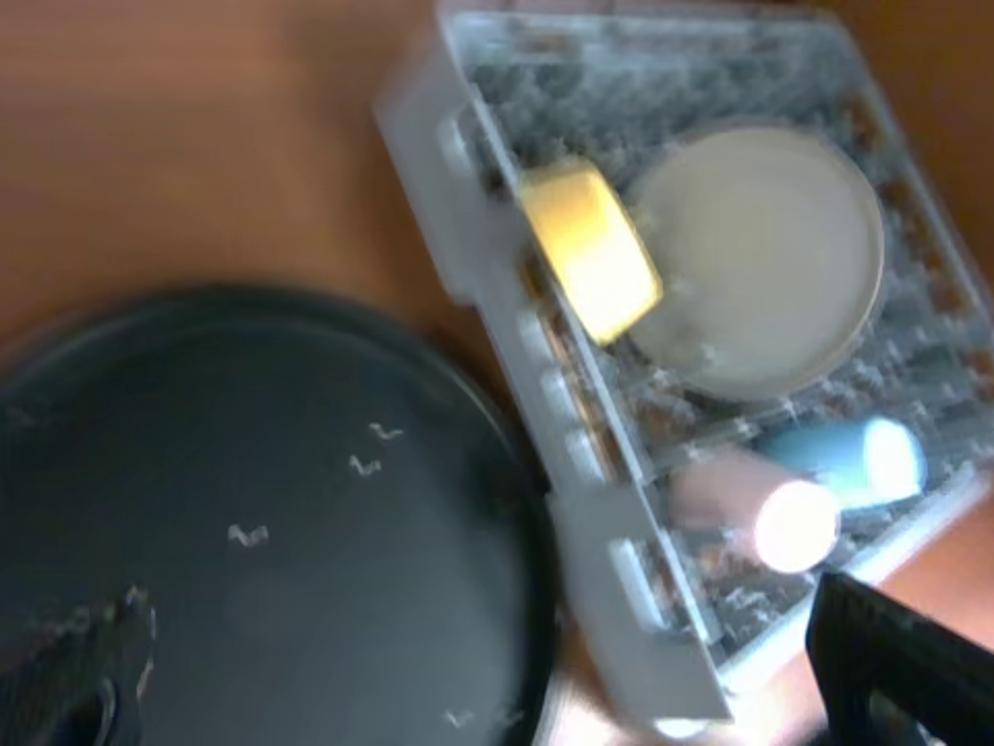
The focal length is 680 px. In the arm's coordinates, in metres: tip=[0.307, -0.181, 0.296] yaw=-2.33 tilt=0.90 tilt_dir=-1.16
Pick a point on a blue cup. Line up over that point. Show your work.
Blue cup: at (839, 456)
Where the gripper would land: (227, 613)
Error right in the image ~ 0.381 m
Error up in the image ~ 0.107 m
Image right, in the arm's axes = (cos(yaw), sin(yaw)) = (cos(-2.33), sin(-2.33)) = (-0.688, -0.725)
Image up, in the arm's axes = (-sin(yaw), cos(yaw)) = (0.725, -0.688)
Move = error right * image right + error up * image up = 0.381 * (-0.688, -0.725) + 0.107 * (0.725, -0.688) = (-0.185, -0.350) m
New position = tip + move = (0.307, -0.181) + (-0.185, -0.350) = (0.122, -0.531) m
Distance to move = sqrt((-0.185)**2 + (-0.350)**2) = 0.396 m
Lined up already (within 0.02 m)? 0.396 >= 0.02, so no
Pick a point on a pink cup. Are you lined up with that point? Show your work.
Pink cup: at (758, 512)
Where the gripper would land: (227, 613)
Error right in the image ~ 0.292 m
Error up in the image ~ 0.062 m
Image right, in the arm's axes = (cos(yaw), sin(yaw)) = (cos(-2.33), sin(-2.33)) = (-0.688, -0.725)
Image up, in the arm's axes = (-sin(yaw), cos(yaw)) = (0.725, -0.688)
Move = error right * image right + error up * image up = 0.292 * (-0.688, -0.725) + 0.062 * (0.725, -0.688) = (-0.156, -0.254) m
New position = tip + move = (0.307, -0.181) + (-0.156, -0.254) = (0.151, -0.435) m
Distance to move = sqrt((-0.156)**2 + (-0.254)**2) = 0.298 m
Lined up (within 0.02 m)? 0.298 >= 0.02, so no
